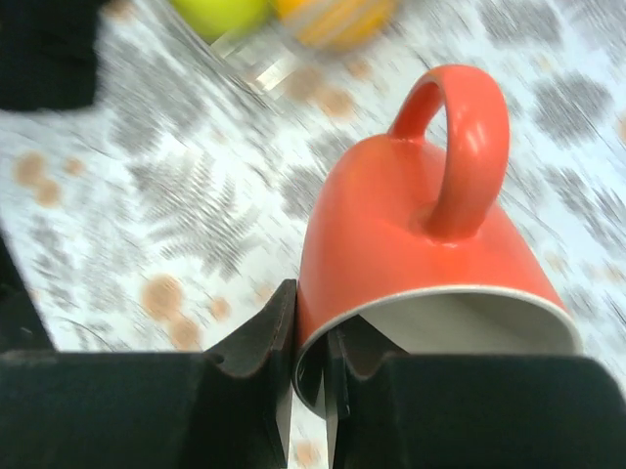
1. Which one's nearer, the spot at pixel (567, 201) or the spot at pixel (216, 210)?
The spot at pixel (567, 201).
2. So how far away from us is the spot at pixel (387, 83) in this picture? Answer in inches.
13.4 in.
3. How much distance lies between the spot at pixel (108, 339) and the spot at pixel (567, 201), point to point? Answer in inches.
16.1 in.
